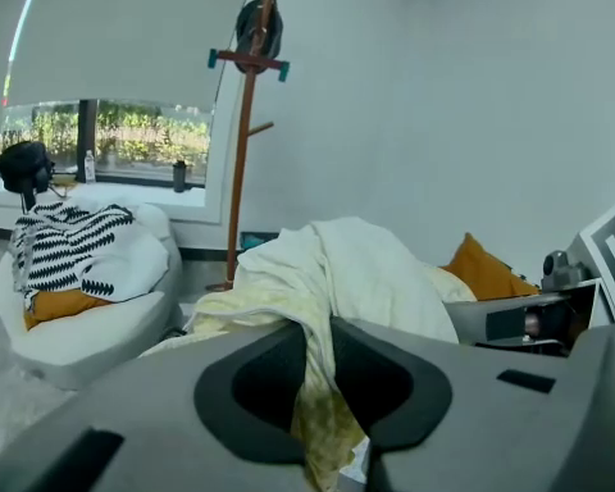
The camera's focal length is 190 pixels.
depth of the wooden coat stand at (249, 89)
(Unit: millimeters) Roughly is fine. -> 465 millimeters
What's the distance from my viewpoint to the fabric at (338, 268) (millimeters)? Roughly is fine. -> 116 millimeters
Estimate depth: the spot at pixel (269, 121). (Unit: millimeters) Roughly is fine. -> 900 millimeters
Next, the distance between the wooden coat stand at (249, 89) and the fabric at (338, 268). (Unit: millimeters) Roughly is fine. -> 632 millimeters
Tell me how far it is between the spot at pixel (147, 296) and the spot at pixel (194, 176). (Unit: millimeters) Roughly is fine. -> 891 millimeters
